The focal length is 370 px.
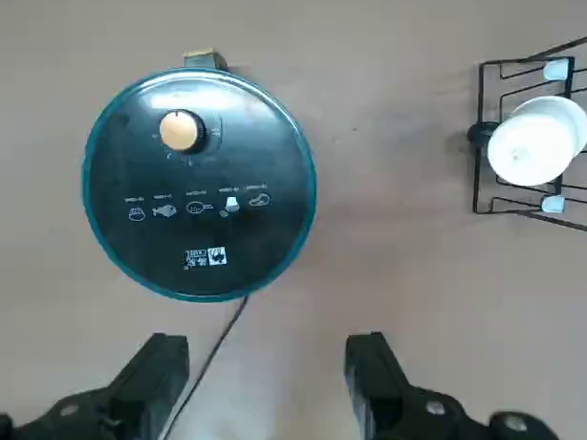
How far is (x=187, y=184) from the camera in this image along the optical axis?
1.071 ft

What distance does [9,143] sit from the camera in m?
0.578

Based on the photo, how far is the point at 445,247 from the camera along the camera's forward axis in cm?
60.5

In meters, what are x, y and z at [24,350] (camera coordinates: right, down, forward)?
(-0.479, 0.233, 0.649)

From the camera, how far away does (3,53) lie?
55.2cm

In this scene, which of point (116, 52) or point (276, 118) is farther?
point (116, 52)

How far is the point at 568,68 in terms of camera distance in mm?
427

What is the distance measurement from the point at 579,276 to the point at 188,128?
26.28 inches

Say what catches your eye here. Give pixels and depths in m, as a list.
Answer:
- tan-yellow knob (179,131): 0.299 m

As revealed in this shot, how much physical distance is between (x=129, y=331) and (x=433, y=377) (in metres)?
0.543

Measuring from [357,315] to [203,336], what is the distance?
269mm

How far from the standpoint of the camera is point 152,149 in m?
0.321

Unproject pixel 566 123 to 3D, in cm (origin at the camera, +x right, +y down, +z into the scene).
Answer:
(30.8, -10.8, 41.6)

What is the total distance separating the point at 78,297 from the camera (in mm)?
628

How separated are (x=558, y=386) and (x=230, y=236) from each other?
2.235 ft

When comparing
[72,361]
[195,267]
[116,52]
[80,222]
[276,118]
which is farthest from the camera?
[72,361]

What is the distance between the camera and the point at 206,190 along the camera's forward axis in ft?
1.074

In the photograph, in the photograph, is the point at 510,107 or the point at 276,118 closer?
the point at 276,118
